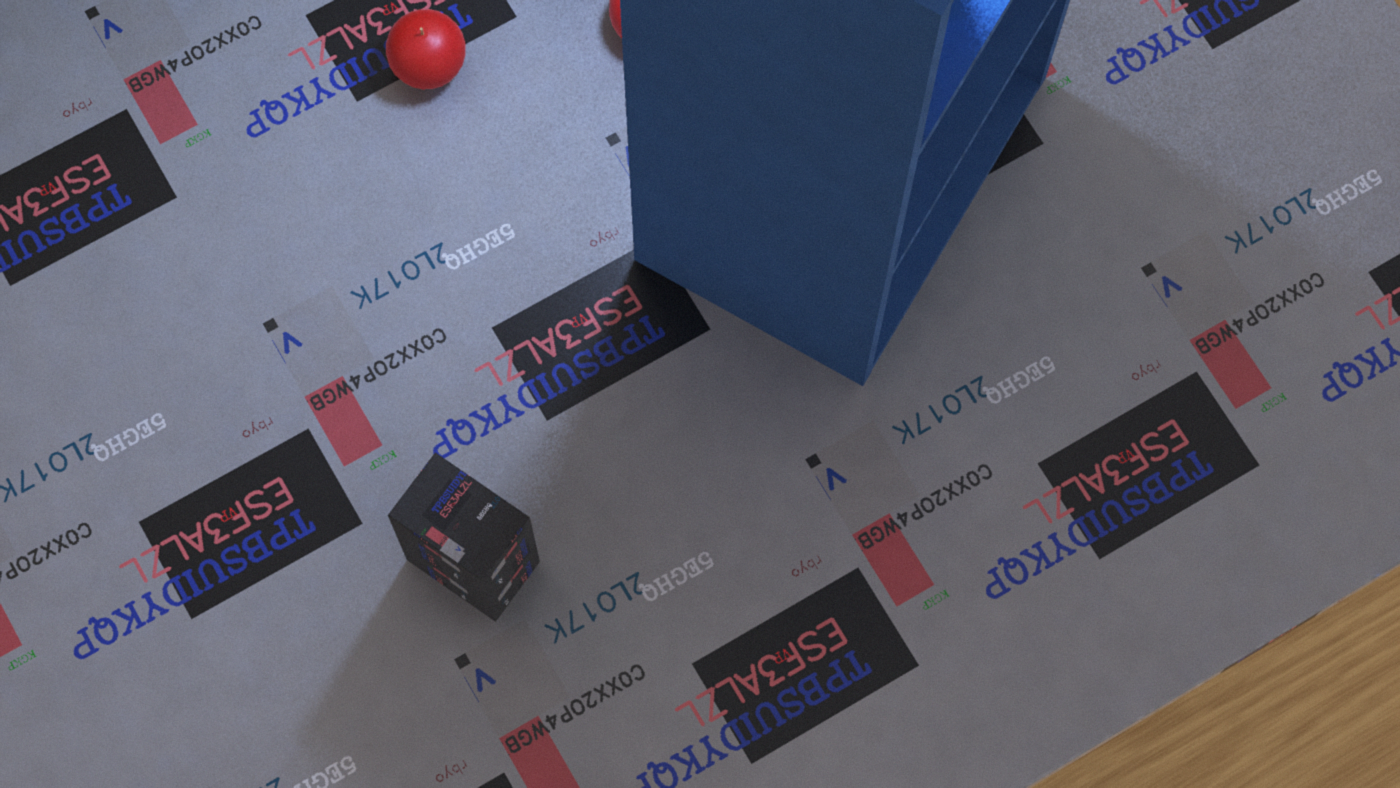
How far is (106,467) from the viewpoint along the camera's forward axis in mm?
2239

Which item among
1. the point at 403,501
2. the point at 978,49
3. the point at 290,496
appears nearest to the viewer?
the point at 978,49

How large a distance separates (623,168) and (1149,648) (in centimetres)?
60.0

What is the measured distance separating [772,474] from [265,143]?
52.3cm

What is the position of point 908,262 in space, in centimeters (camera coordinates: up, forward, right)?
(11.1, 227.9, 17.6)

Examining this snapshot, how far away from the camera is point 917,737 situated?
2.176 meters

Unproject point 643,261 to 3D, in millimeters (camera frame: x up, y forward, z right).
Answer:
(112, 2284, -48)

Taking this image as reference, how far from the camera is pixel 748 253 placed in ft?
6.952

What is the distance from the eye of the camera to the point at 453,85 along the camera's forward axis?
7.675 ft

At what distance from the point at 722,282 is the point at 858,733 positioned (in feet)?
1.256

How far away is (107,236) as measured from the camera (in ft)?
7.538

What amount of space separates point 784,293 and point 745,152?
250mm

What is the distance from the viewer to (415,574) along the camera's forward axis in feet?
7.262

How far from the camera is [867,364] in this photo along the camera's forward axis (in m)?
2.203

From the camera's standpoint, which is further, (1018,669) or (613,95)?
(613,95)

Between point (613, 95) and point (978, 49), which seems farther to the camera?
point (613, 95)

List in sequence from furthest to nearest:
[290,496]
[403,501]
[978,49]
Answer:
[290,496] > [403,501] > [978,49]

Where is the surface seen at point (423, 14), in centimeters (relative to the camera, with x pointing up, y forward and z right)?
(32.2, 229.6, -23.5)

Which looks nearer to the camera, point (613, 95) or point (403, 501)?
point (403, 501)

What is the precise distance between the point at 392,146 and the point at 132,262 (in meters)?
0.241

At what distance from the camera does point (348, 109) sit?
2332 millimetres

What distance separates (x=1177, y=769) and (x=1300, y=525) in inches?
32.24

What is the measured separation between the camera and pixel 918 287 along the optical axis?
2.272 metres
